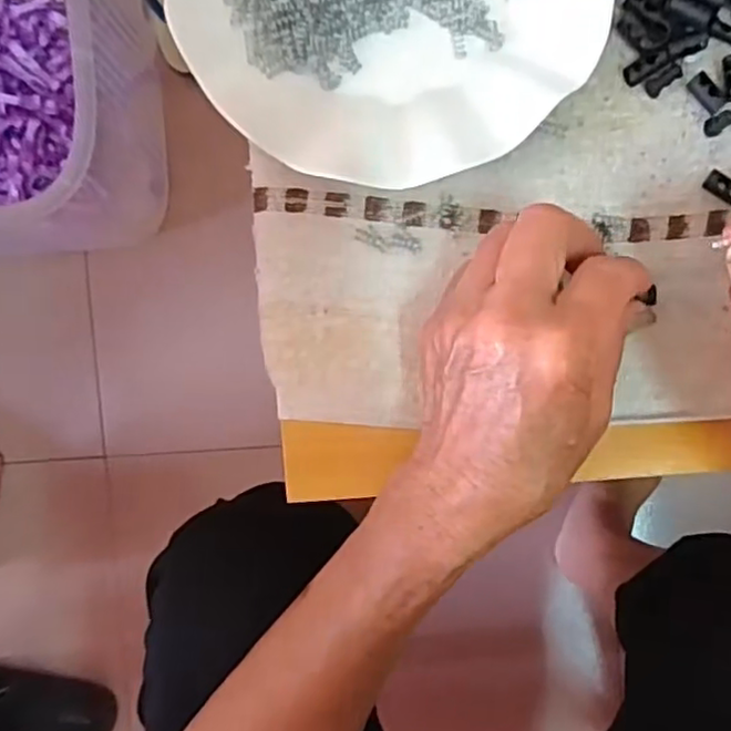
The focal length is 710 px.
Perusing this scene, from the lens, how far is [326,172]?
31.3 centimetres

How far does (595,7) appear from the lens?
0.302 m

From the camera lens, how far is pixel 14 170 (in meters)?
0.835

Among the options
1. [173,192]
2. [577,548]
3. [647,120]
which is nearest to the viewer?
[647,120]

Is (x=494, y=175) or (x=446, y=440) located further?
(x=494, y=175)

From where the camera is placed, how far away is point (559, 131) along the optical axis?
32.1cm

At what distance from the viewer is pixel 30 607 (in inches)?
37.04

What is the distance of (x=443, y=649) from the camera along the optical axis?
2.723 ft

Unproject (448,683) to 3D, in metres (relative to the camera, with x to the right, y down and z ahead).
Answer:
(0.102, 0.391, 0.825)

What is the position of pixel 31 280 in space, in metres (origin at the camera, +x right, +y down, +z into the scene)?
(-0.379, -0.092, 0.858)

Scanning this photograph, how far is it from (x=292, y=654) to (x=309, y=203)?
0.204 meters

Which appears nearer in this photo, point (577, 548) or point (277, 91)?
point (277, 91)

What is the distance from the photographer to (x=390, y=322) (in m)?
0.328

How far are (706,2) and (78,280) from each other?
728 millimetres

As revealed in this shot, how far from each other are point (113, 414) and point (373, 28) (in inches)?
25.55

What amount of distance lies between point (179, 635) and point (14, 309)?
598 mm

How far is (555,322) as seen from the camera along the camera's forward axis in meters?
0.248

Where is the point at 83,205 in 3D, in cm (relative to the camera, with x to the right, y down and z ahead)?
(-31.1, -17.5, 84.2)

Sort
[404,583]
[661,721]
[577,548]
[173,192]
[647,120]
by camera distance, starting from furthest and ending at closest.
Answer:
[173,192] → [577,548] → [661,721] → [647,120] → [404,583]

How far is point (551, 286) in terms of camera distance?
0.268 meters

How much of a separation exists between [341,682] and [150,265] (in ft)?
2.192

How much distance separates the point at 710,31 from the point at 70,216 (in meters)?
0.717

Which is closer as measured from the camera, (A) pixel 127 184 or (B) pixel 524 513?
(B) pixel 524 513
